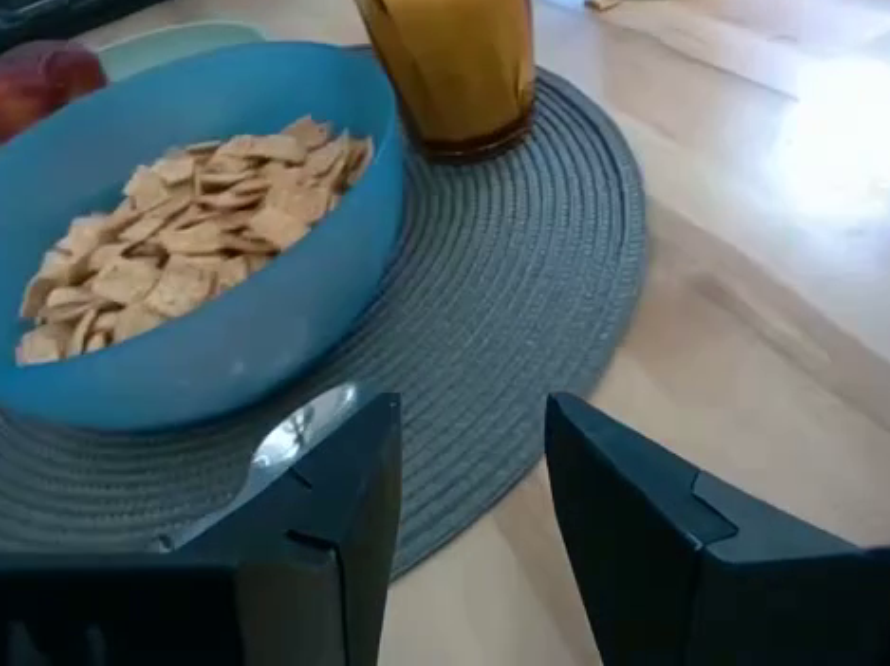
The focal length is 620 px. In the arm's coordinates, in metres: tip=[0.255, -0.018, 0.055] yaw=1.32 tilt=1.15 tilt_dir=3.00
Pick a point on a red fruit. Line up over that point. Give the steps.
Red fruit: at (35, 78)
Going straight down, the gripper lands at: (540, 580)
Gap right in the picture ≈ -0.242 m
Gap up in the picture ≈ 0.279 m
Picture right, in the arm's axes = (cos(yaw), sin(yaw)) = (cos(1.32), sin(1.32)) = (0.248, 0.969)
Picture up, in the arm's axes = (-sin(yaw), cos(yaw)) = (-0.969, 0.248)
Move = gap right × picture right + gap up × picture up = -0.242 × (0.248, 0.969) + 0.279 × (-0.969, 0.248) = (-0.330, -0.165) m
Target = tip + move = (0.255, -0.018) + (-0.330, -0.165) = (-0.075, -0.183) m
Length of the move = √((-0.330)² + (-0.165)²) = 0.369 m
Lined up before the move (within 0.02 m)? 0.369 ≥ 0.02, so no
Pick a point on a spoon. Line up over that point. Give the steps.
Spoon: at (315, 418)
Going straight down, the gripper lands at: (540, 580)
Gap right in the picture ≈ -0.065 m
Gap up in the picture ≈ 0.057 m
Picture right, in the arm's axes = (cos(yaw), sin(yaw)) = (cos(1.32), sin(1.32)) = (0.248, 0.969)
Picture up, in the arm's axes = (-sin(yaw), cos(yaw)) = (-0.969, 0.248)
Move = gap right × picture right + gap up × picture up = -0.065 × (0.248, 0.969) + 0.057 × (-0.969, 0.248) = (-0.071, -0.049) m
Target = tip + move = (0.255, -0.018) + (-0.071, -0.049) = (0.184, -0.067) m
Length of the move = √((-0.071)² + (-0.049)²) = 0.086 m
Lined up before the move (within 0.02 m)? 0.086 ≥ 0.02, so no
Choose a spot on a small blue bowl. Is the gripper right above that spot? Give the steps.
Small blue bowl: at (186, 372)
Going straight down, the gripper lands at: (540, 580)
Gap right in the picture ≈ -0.087 m
Gap up in the picture ≈ 0.048 m
Picture right, in the arm's axes = (cos(yaw), sin(yaw)) = (cos(1.32), sin(1.32)) = (0.248, 0.969)
Picture up, in the arm's axes = (-sin(yaw), cos(yaw)) = (-0.969, 0.248)
Move = gap right × picture right + gap up × picture up = -0.087 × (0.248, 0.969) + 0.048 × (-0.969, 0.248) = (-0.068, -0.072) m
Target = tip + move = (0.255, -0.018) + (-0.068, -0.072) = (0.187, -0.090) m
Length of the move = √((-0.068)² + (-0.072)²) = 0.099 m
Lined up (within 0.02 m)? 0.099 ≥ 0.02, so no
